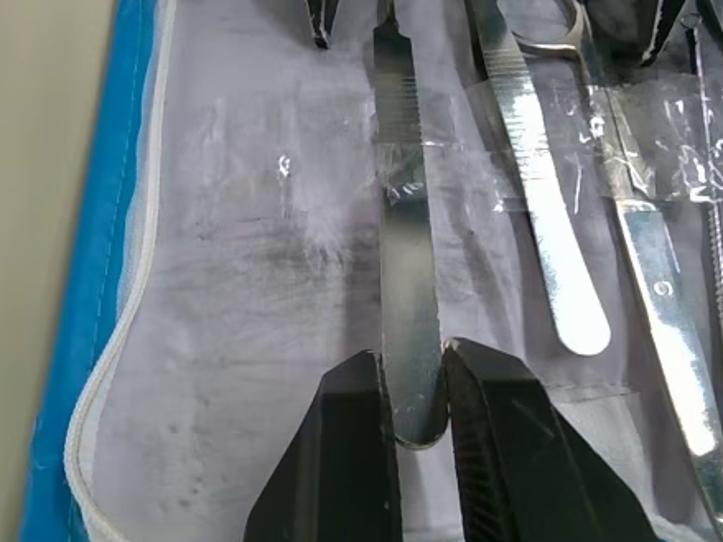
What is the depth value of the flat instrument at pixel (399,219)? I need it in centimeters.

Around 13 centimeters.

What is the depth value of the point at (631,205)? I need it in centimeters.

Around 13 centimeters.

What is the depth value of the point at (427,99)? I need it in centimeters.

Around 15 centimeters.

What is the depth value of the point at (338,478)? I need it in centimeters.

Around 7 centimeters.

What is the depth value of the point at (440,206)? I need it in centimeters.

Around 13 centimeters.

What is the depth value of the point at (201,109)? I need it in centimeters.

Around 15 centimeters.

